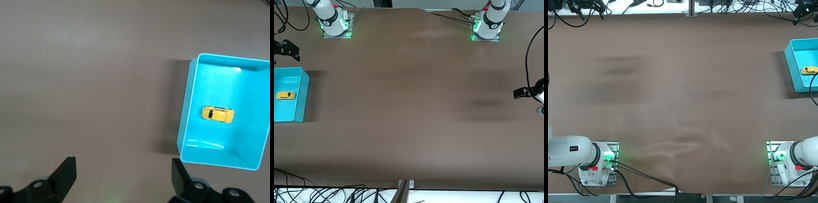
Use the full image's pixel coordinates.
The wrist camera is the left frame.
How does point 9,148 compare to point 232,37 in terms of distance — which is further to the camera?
point 9,148

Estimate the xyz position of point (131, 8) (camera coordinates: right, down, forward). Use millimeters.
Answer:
(-14, -300, 520)

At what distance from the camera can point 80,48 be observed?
54.4 cm

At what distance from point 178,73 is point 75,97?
1.187 feet

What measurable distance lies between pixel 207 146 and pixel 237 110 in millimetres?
164

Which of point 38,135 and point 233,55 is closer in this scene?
point 233,55

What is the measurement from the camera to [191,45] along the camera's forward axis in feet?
1.75

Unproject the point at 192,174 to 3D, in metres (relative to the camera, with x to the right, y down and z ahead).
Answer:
(0.208, 0.266, 0.602)

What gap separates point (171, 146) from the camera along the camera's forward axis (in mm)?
588

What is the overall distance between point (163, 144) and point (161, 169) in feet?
0.32

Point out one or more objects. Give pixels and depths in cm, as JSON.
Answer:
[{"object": "bin", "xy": [228, 56], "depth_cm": 43.6}, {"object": "car", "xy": [217, 114], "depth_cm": 53.5}]

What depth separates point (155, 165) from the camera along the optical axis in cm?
60.1

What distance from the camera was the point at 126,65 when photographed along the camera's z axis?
548mm

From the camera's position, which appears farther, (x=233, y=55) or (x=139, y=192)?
(x=139, y=192)

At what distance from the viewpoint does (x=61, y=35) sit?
53.9 centimetres

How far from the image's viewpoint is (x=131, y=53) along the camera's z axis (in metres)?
0.54

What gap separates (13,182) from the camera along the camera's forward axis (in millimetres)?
630

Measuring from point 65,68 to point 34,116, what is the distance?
21.2cm
